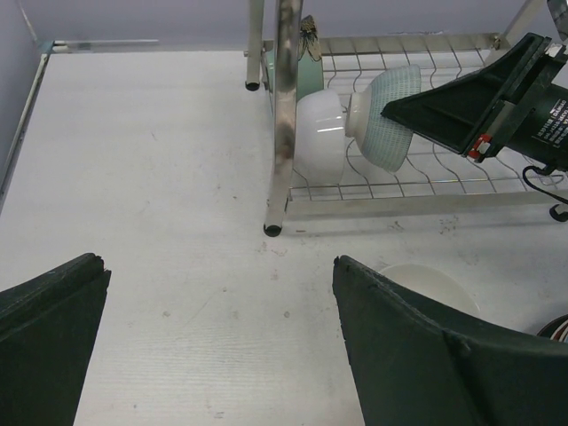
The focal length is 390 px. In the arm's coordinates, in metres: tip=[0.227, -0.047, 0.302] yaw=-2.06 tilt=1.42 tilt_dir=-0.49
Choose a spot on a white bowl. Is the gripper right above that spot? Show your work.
White bowl: pixel (319, 124)
Going straight down, the gripper lands at: (222, 377)
Error right in the image ≈ 0.098 m
Error up in the image ≈ 0.230 m
Image right, in the arm's axes = (cos(yaw), sin(yaw)) = (cos(-2.06), sin(-2.06)) = (-0.470, -0.883)
Image up, in the arm's axes = (-sin(yaw), cos(yaw)) = (0.883, -0.470)
Move = error right × image right + error up × image up = 0.098 × (-0.470, -0.883) + 0.230 × (0.883, -0.470) = (0.157, -0.195) m
New position = tip + move = (0.227, -0.047) + (0.157, -0.195) = (0.384, -0.242) m
Distance to move = √(0.157² + (-0.195)²) = 0.250 m
Lined up (within 0.02 m)? 0.250 ≥ 0.02, so no
